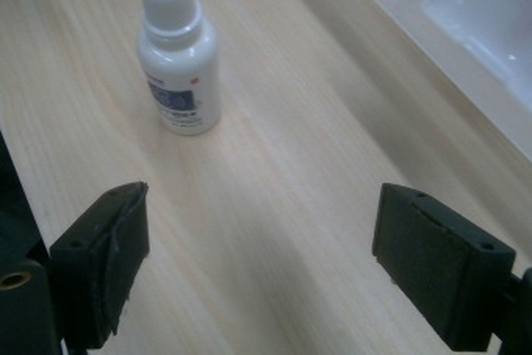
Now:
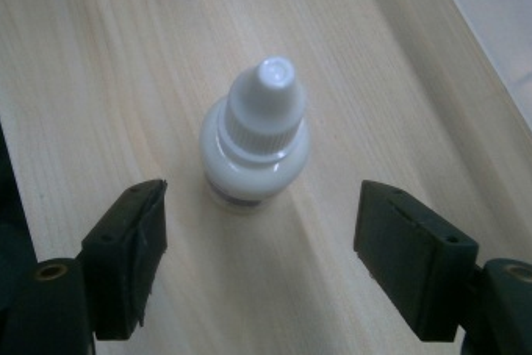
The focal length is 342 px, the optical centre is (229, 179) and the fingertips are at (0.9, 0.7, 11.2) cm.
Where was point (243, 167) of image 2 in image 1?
[166, 49]
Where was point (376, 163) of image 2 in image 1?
[297, 83]
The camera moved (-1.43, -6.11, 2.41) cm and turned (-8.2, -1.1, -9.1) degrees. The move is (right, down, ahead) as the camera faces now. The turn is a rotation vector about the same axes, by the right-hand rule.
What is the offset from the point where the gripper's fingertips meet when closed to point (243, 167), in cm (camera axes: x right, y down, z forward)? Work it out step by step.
Same point in image 1: (166, 49)
Lens distortion: small
Without the rotation = (166, 49) rotated by (8.2, 1.1, 9.1) degrees = (195, -19)
Parallax in y = -19 - 167 = -186 px
Pixels from centre = -19 - 179 = -198 px
Depth = (focal length × move down - pixels from centre × move ahead) / parallax = (342 × (-6.11) - (-198) × 2.41) / (-186) = (-2089.62 - (-477.18)) / (-186) = -1612.44 / (-186) = 8.7 cm
Right of the camera = (x - centre x) × depth / focal length = (243 - 229) × 8.7 / 342 = 0.4 cm
Down from the camera = (y - centre y) × depth / focal length = (167 - 179) × 8.7 / 342 = -0.3 cm
From the fingertips = (right, down, depth) - fingertips = (0.4, -0.3, 8.7) - (0.9, 0.7, 11.2) = (-0.5, -1.0, -2.5) cm
Between the fingers? maybe
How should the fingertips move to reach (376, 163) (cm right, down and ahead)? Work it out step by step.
Same point in image 1: (297, 83)
Lens distortion: small
Without the rotation = (297, 83) rotated by (8.2, 1.1, 9.1) degrees = (327, 41)
Parallax in y = 41 - 163 = -122 px
Pixels from centre = 41 - 179 = -138 px
Depth = (focal length × move down - pixels from centre × move ahead) / parallax = (342 × (-6.11) - (-138) × 2.41) / (-122) = (-2089.62 - (-332.58)) / (-122) = -1757.04 / (-122) = 14.4 cm
Right of the camera = (x - centre x) × depth / focal length = (376 - 229) × 14.4 / 342 = 6.2 cm
Down from the camera = (y - centre y) × depth / focal length = (163 - 179) × 14.4 / 342 = -0.7 cm
From the fingertips = (right, down, depth) - fingertips = (6.2, -0.7, 14.4) - (0.9, 0.7, 11.2) = (5.3, -1.4, 3.2) cm
Between the fingers? no
